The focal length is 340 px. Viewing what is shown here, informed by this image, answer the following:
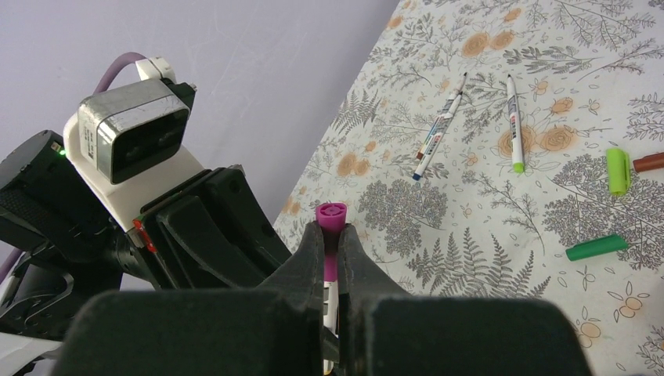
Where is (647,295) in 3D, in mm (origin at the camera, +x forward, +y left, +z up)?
(253, -235, -78)

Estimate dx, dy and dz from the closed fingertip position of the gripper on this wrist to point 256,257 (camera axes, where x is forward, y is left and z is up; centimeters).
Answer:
(4.7, 4.5, -2.0)

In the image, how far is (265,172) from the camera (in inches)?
27.58

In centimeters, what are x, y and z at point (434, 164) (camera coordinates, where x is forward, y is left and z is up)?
(44.9, -13.2, 3.6)

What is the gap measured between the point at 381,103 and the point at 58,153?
474 mm

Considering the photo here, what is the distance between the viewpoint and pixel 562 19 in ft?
1.29

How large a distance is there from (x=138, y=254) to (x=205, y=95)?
1.577ft

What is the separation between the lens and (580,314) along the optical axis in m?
0.28

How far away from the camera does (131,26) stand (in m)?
0.52

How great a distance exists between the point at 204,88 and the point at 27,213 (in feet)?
1.46

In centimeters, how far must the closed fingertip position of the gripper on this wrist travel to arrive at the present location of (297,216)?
49.7

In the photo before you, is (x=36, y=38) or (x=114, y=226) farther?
(x=36, y=38)

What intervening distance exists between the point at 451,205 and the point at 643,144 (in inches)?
7.14

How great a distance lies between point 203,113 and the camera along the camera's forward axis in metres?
0.61

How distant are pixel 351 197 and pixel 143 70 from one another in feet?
1.28

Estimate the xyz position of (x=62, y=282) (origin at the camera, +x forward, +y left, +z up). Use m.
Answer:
(0.242, 0.197, -0.065)

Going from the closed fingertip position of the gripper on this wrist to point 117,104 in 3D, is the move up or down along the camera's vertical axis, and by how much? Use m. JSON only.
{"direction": "up", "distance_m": 0.056}

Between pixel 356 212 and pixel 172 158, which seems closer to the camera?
pixel 172 158

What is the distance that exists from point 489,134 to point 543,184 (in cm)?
9.5

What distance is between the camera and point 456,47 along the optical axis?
1.648 feet

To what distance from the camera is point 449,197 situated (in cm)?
41.4

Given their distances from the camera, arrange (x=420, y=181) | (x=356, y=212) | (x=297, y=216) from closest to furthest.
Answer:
(x=420, y=181)
(x=356, y=212)
(x=297, y=216)

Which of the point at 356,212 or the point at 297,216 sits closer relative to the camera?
the point at 356,212

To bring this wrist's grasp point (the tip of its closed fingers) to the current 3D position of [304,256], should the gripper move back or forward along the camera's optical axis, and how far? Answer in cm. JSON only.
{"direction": "back", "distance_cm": 4.6}

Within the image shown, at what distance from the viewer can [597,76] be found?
34.0cm

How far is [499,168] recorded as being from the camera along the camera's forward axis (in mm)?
380

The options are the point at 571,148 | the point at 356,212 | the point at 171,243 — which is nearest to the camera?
the point at 171,243
